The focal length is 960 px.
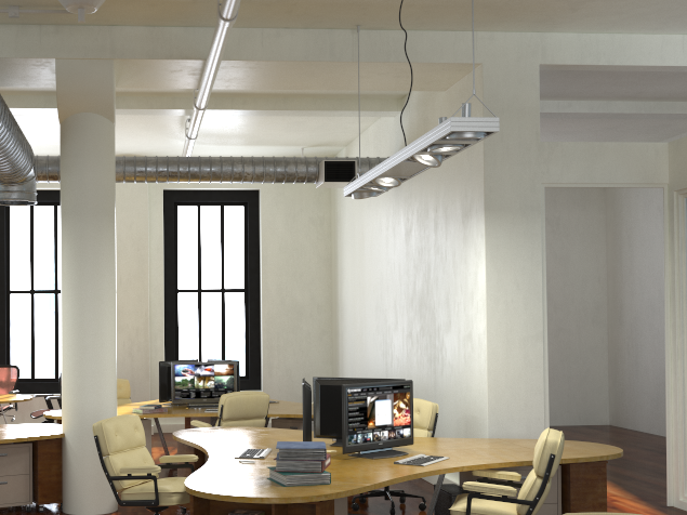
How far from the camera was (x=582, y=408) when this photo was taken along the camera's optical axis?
16.6 meters

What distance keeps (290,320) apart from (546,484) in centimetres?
964

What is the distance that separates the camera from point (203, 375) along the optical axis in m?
11.4

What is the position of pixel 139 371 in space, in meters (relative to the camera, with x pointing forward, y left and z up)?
(14.87, 3.23, -1.80)

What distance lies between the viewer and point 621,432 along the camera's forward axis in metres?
15.6

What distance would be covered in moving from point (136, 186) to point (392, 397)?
28.7ft

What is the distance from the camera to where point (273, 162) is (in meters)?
11.6

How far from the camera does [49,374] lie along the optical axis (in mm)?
21206

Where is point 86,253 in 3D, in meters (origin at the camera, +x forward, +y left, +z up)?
(8.62, 2.37, 0.04)

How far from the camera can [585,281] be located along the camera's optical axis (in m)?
16.8

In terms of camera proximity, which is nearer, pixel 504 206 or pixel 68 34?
pixel 68 34

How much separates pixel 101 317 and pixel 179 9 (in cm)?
283

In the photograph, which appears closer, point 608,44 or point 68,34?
point 68,34

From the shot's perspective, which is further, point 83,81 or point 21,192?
point 21,192

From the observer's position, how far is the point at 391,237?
1233 centimetres

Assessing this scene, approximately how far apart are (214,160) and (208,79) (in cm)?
265

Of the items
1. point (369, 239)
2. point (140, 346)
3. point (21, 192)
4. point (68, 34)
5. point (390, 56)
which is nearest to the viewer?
point (68, 34)

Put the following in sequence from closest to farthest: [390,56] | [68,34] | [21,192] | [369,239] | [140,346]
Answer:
[68,34], [390,56], [21,192], [369,239], [140,346]

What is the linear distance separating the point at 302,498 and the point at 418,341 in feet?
18.9

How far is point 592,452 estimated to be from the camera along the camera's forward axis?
7565mm

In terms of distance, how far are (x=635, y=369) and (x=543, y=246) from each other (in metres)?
7.44

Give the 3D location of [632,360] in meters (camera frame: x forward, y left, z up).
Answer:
(16.03, -4.55, -1.67)

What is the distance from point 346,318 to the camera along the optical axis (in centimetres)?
1478
